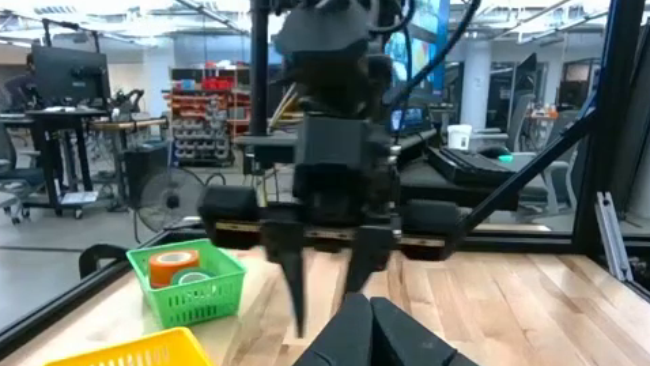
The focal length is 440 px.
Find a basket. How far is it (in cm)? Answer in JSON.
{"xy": [186, 304], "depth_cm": 46.8}
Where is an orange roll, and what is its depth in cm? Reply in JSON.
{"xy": [169, 261], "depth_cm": 54.4}
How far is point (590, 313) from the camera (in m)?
0.516
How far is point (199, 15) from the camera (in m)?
3.963
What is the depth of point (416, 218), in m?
0.315
